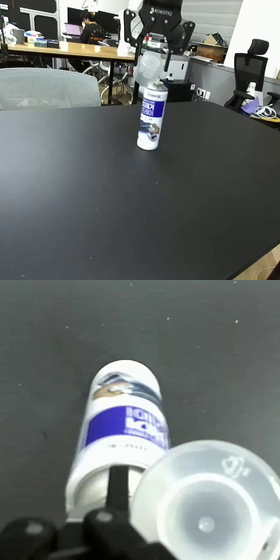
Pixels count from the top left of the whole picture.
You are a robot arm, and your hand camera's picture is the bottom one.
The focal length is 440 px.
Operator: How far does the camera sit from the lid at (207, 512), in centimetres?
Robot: It's roughly 16.3 cm from the lens.
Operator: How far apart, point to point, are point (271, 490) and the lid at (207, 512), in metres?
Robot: I'd say 0.025 m.
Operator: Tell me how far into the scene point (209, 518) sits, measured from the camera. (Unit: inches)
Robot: I'd say 6.4 in.
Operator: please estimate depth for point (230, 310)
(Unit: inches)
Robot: Around 14.4 in.
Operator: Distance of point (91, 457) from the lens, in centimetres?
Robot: That's 23.4 cm.
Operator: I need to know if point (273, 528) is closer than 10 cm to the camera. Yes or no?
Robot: No
